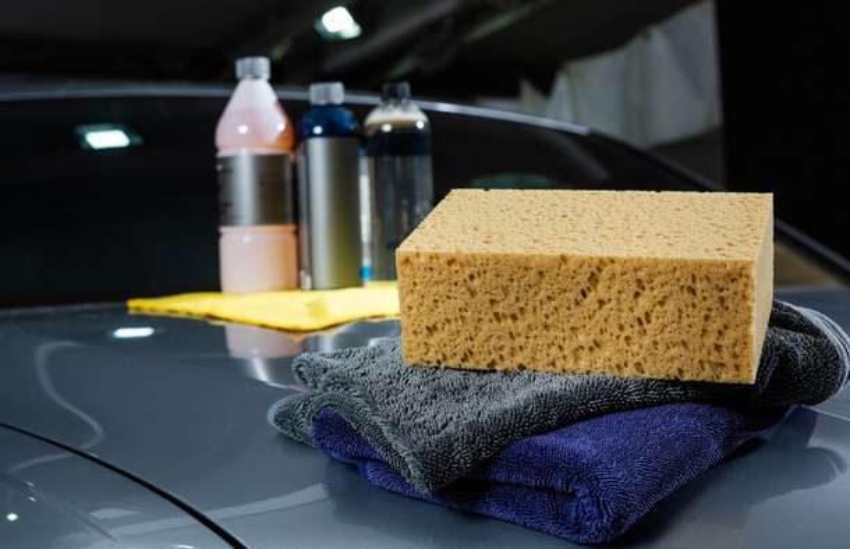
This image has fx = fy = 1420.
Which of these is closer to the viewer: the bottle with blue liquid near x=329, y=191 or the folded microfiber cloth near x=528, y=403?
Options: the folded microfiber cloth | the bottle with blue liquid
the folded microfiber cloth
Find which of the yellow microfiber cloth near x=280, y=307 and the blue microfiber towel near x=576, y=466 lies farther from the camera.
Options: the yellow microfiber cloth | the blue microfiber towel
the yellow microfiber cloth
What's the z-distance of the bottle with pink liquid near x=255, y=186 from the camera?
Options: 0.2 m | 1.5 m | 0.7 m | 0.4 m
1.5 m
how far away is the yellow microfiber cloth near x=280, y=307 from the yellow sponge near x=591, y=282
[metres] No need to be exact.
0.5 m.
Which has the lower depth value, pixel x=28, y=144 or the yellow sponge near x=591, y=282?
Options: the yellow sponge near x=591, y=282 | pixel x=28, y=144
the yellow sponge near x=591, y=282
I need to know which is nearer the camera, pixel x=269, y=107 or pixel x=746, y=452.
Options: pixel x=746, y=452 | pixel x=269, y=107
pixel x=746, y=452
Report the point-to-point distance between the bottle with blue liquid near x=329, y=191 and the blue microfiber towel near x=576, y=466.
Options: 1.3 m | 0.4 m | 0.7 m | 0.2 m
0.7 m
